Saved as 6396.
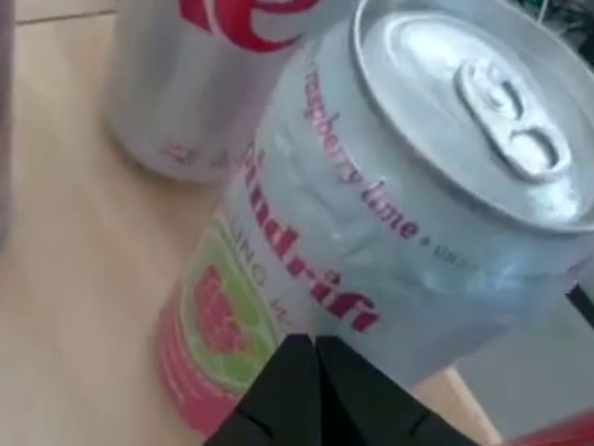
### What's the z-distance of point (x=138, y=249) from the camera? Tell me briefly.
Around 19.8 cm.

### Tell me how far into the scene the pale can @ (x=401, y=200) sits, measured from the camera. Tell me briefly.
9.5 cm.

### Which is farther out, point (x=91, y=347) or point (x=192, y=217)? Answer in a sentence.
I'd go with point (x=192, y=217).

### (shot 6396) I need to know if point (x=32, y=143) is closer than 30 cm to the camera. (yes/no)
Yes

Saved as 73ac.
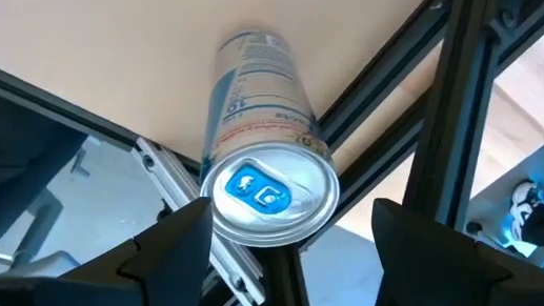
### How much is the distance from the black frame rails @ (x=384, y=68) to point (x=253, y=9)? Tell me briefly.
roughly 9.4 cm

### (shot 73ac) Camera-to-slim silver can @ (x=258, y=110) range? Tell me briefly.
Estimated at 13.3 cm.

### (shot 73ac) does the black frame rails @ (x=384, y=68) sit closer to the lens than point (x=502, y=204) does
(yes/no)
Yes

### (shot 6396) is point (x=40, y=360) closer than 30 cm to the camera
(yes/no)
Yes

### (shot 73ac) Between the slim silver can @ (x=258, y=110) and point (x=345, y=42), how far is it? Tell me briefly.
10.9 cm

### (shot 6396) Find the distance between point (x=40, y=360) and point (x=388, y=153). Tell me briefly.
12.3 cm

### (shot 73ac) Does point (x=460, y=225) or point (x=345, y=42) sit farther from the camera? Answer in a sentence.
Point (x=345, y=42) is further.

